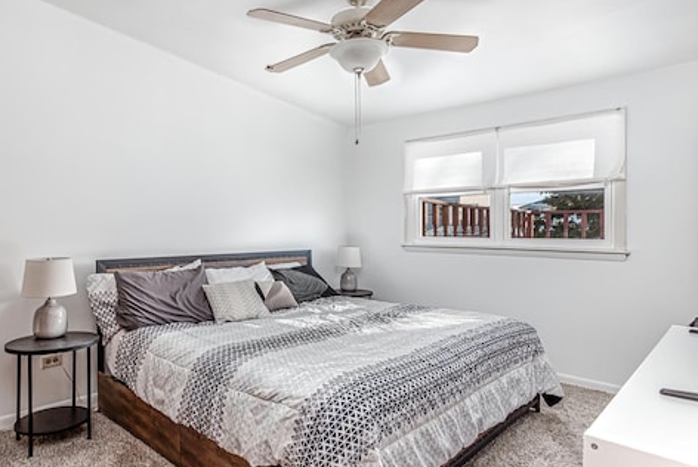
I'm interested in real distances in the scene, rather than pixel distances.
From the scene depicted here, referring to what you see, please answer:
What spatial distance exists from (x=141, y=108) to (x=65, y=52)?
0.60 m

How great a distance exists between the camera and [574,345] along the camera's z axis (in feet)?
12.7

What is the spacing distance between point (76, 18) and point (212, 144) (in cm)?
133

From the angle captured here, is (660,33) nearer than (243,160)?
Yes

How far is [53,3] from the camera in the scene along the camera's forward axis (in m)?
2.75

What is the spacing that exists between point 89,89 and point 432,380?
9.53 ft

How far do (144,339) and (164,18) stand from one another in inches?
81.0

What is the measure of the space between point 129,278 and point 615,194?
3.74 m

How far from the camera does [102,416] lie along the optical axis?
9.46ft

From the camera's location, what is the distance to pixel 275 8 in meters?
2.69

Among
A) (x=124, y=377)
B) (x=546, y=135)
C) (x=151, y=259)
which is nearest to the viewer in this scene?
(x=124, y=377)

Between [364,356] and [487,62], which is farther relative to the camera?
[487,62]

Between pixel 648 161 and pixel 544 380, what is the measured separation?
1905mm

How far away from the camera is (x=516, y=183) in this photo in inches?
166

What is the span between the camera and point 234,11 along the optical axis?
2.73m

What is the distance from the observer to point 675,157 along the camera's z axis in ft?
11.4

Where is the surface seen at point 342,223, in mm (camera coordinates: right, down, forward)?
(-90, -117, 5366)

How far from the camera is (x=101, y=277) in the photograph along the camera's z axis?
9.47ft

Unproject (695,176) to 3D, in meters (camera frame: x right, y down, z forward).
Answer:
(2.49, -0.41, 3.38)

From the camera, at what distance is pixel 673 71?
11.3 feet

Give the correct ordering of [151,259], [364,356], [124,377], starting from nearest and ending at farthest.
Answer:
[364,356]
[124,377]
[151,259]

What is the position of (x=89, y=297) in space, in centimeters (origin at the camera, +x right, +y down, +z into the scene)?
(-171, 42, 286)

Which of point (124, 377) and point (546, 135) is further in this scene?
point (546, 135)
